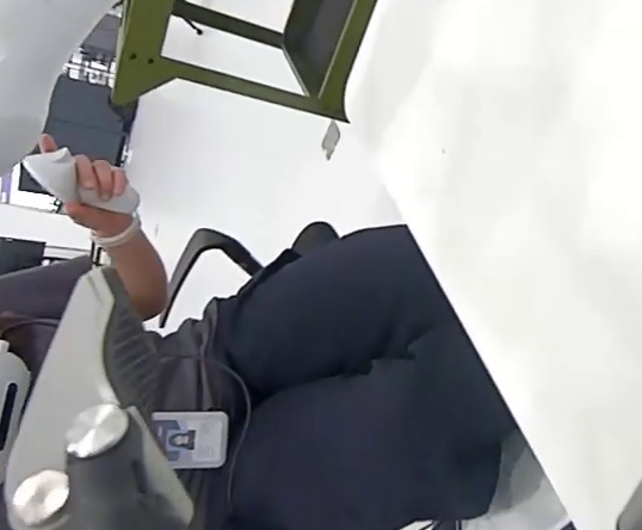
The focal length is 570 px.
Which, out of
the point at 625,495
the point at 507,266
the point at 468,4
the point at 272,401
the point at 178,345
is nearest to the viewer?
the point at 625,495

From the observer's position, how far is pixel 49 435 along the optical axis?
0.098m

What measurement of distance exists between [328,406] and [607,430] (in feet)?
1.391

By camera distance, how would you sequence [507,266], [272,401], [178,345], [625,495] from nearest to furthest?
[625,495], [507,266], [272,401], [178,345]

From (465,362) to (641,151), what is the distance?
1.049ft

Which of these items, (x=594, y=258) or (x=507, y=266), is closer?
(x=594, y=258)

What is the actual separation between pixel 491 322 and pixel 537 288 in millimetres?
44

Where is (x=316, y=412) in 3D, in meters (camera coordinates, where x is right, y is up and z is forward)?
(-0.008, -0.163, 0.661)

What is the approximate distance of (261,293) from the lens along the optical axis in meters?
0.785

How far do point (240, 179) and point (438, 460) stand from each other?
2.473 metres

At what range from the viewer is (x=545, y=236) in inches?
11.67

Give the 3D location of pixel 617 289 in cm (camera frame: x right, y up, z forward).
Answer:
(13.7, -1.2, 25.1)

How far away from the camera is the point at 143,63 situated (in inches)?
35.00

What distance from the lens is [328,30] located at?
1020 millimetres

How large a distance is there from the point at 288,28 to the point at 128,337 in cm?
116.4

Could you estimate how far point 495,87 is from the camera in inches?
13.55

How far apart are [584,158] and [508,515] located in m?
0.489

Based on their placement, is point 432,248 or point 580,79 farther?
point 432,248

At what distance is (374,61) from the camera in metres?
0.508

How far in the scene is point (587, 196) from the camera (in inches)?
10.65

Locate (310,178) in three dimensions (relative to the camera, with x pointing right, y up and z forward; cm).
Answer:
(-5.3, 33.5, 222.9)

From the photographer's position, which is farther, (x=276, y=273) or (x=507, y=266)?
(x=276, y=273)

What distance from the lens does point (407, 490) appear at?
58.1cm
